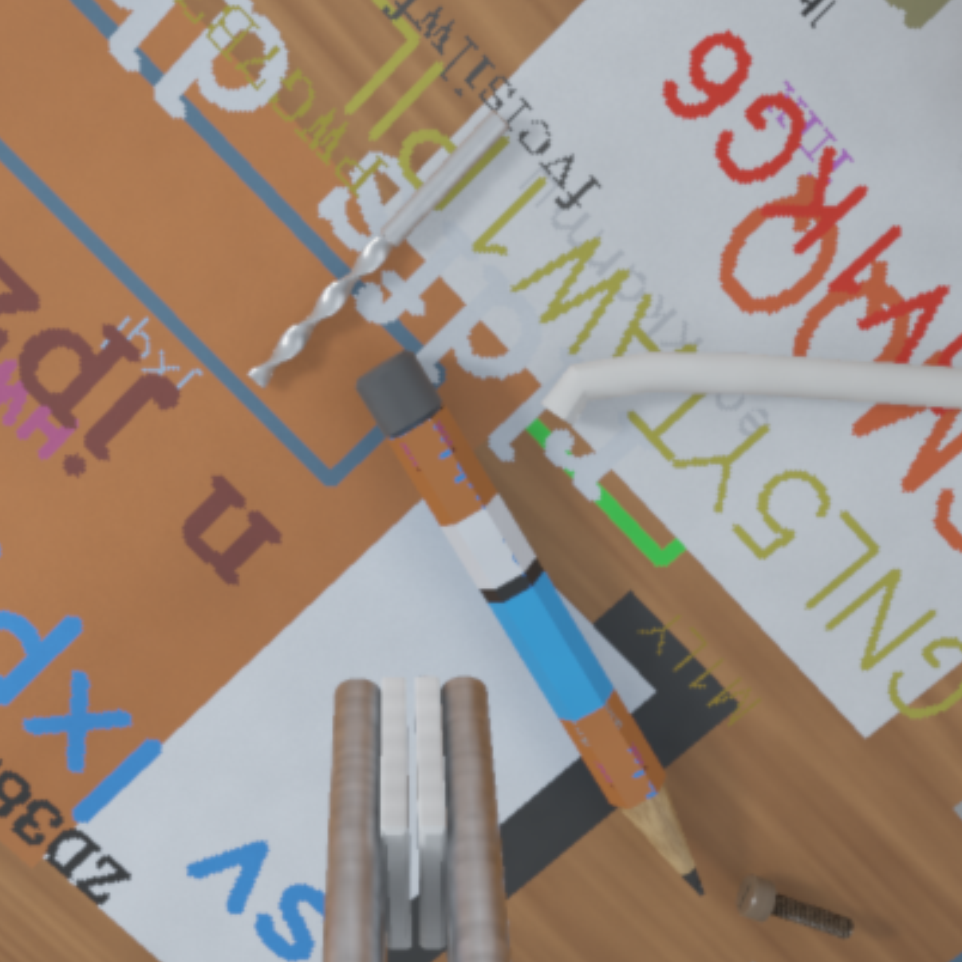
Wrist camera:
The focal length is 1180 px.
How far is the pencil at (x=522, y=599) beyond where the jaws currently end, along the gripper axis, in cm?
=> Looks like 6.0 cm.
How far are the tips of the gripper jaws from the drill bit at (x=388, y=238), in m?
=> Around 0.091 m to the drill bit at (x=388, y=238).
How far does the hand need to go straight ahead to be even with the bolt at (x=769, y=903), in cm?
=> 3.8 cm ahead.
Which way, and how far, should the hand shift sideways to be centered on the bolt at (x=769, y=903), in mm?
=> Best guess: 63 mm right.
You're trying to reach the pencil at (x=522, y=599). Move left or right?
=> Confirmed: right.
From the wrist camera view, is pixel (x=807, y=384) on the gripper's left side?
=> No
